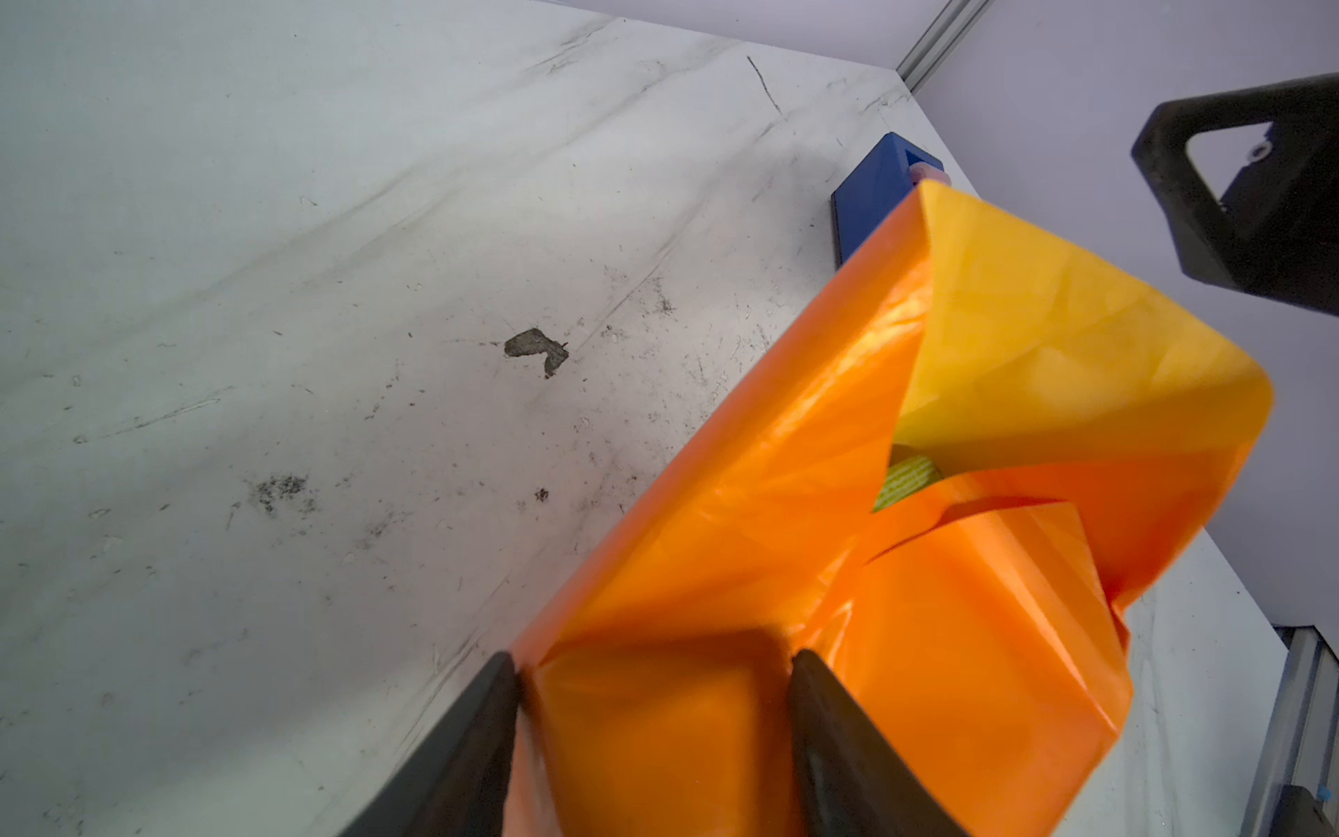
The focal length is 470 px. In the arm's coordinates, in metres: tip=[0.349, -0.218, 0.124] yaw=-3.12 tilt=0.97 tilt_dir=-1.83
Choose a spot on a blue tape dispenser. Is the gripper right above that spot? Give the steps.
Blue tape dispenser: at (870, 189)
Where the gripper would land: (657, 680)
Gap right in the image: about 0.218 m
Gap up in the image: about 0.318 m
Image right, in the arm's axes = (cos(yaw), sin(yaw)) = (cos(-3.12), sin(-3.12)) = (-1.000, -0.022)
Image up, in the arm's axes = (-sin(yaw), cos(yaw)) = (0.022, -1.000)
Move = gap right * image right + gap up * image up = 0.218 * (-1.000, -0.022) + 0.318 * (0.022, -1.000) = (-0.211, -0.323) m
New position = tip + move = (0.349, -0.218) + (-0.211, -0.323) = (0.138, -0.541) m
Length of the move = sqrt((-0.211)^2 + (-0.323)^2) = 0.386 m
Lined up (within 0.02 m)? 0.386 >= 0.02, so no
